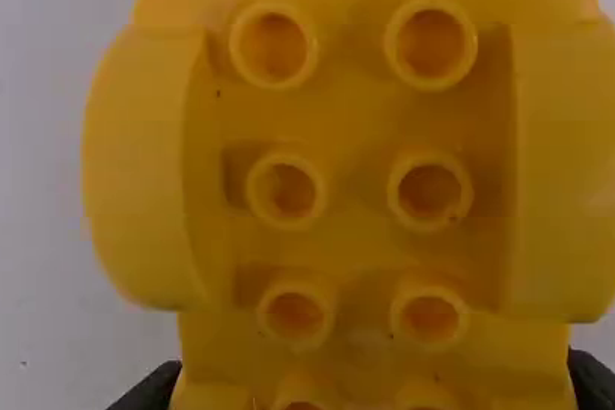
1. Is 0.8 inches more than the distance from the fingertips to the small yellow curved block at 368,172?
No
